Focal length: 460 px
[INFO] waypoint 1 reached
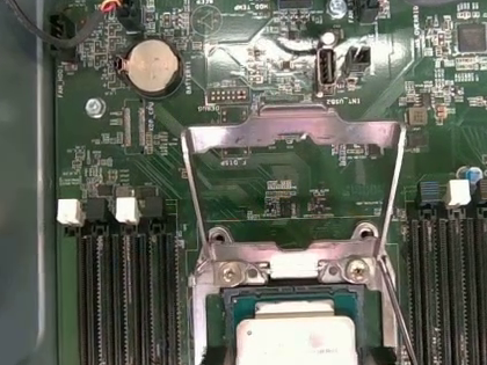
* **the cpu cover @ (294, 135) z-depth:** 0.174 meters
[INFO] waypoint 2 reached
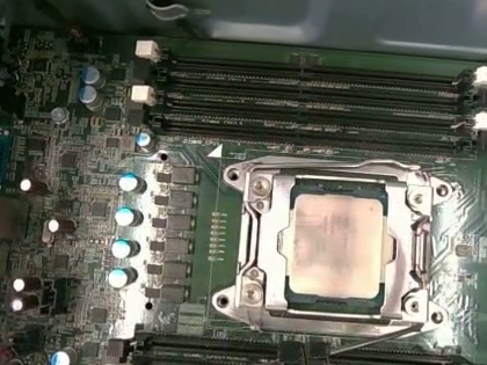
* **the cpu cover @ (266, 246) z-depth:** 0.197 meters
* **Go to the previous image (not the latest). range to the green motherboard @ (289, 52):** 0.177 meters
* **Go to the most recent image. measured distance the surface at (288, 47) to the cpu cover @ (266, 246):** 0.092 meters
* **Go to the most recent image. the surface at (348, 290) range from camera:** 0.191 meters
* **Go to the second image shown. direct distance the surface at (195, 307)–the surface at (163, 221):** 0.040 meters
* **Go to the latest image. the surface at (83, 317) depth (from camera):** 0.204 meters
